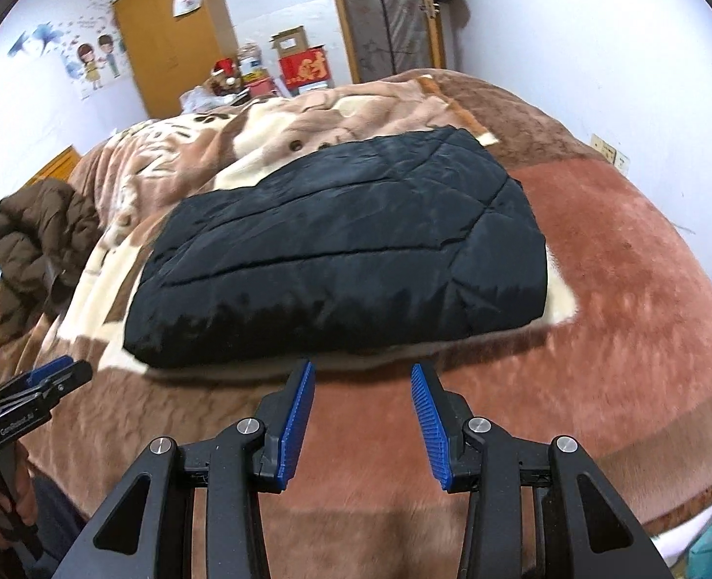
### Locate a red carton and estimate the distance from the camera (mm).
x=304, y=70, 2068mm

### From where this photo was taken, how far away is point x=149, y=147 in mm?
Approx. 627mm

